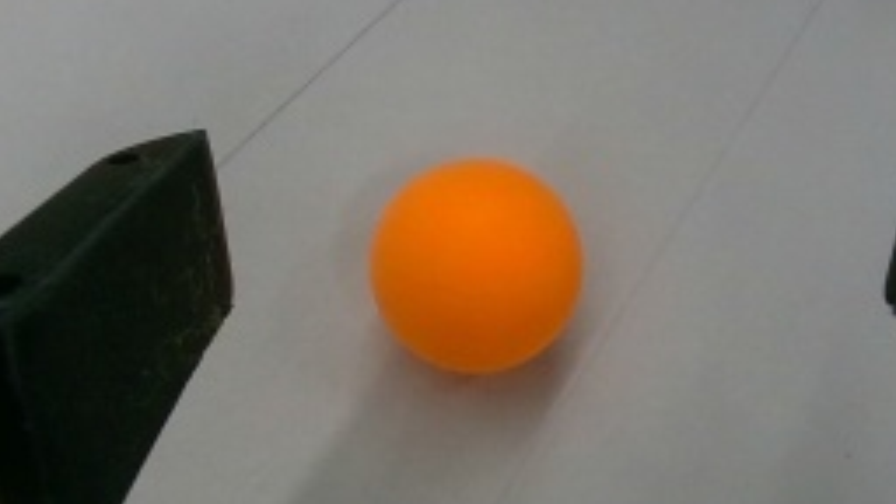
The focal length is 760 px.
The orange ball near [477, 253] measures 4 cm across.
